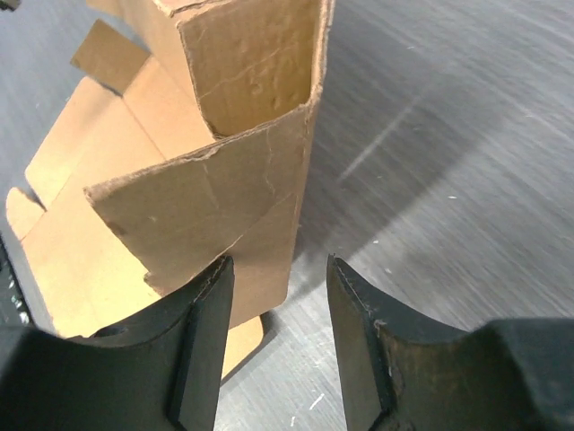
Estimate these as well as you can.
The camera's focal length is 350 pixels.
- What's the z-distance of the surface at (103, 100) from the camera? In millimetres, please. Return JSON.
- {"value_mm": 384}
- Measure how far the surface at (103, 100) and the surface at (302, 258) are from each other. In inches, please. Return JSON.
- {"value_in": 11.4}
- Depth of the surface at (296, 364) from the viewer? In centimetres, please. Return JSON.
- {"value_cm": 26.9}
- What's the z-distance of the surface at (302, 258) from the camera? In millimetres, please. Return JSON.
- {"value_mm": 274}
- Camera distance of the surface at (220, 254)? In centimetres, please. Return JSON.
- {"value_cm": 15.1}
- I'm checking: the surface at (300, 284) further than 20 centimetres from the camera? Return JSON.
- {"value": true}
